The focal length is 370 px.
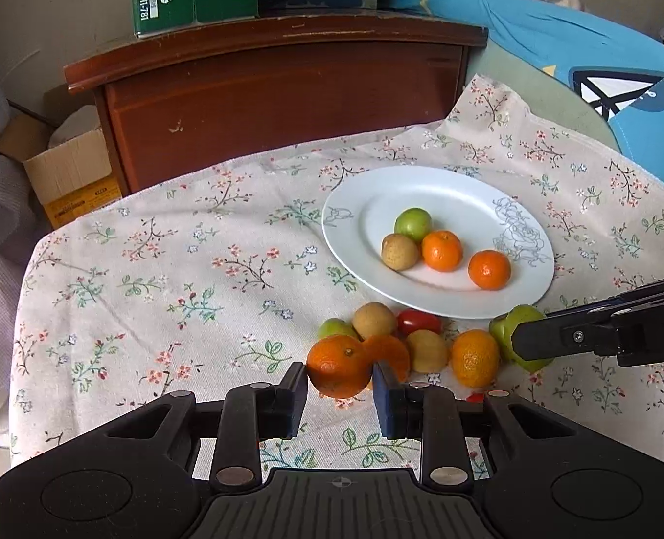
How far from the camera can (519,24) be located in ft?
1.09

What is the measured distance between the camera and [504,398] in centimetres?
8.9

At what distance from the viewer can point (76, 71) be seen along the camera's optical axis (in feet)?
0.74

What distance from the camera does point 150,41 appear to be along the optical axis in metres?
0.24

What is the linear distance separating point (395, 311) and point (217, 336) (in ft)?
0.40

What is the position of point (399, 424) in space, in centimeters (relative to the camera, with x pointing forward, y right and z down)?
(10.2, 2.0, 4.7)

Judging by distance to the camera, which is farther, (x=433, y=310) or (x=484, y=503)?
(x=433, y=310)

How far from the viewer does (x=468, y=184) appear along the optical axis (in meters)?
0.35

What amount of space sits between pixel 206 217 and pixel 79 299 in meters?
0.14

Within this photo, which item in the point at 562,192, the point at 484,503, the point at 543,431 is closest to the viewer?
the point at 484,503

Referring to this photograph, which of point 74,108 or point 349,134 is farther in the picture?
point 74,108

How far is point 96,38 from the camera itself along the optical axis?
0.48m

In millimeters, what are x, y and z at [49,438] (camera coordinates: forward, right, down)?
(159, -179, 103)

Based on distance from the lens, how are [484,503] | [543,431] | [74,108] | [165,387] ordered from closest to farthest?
1. [484,503]
2. [543,431]
3. [165,387]
4. [74,108]

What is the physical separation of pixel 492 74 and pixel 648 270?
31.7 cm

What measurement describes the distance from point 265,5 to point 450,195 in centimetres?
44.3

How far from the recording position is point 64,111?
0.52 m

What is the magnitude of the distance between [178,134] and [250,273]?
173 mm

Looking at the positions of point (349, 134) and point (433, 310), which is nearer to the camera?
point (433, 310)

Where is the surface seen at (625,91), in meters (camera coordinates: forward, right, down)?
(0.250, 0.298, -0.188)

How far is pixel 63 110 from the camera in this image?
1.702ft

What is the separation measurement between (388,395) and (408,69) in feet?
1.34

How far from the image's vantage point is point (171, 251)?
29.3cm
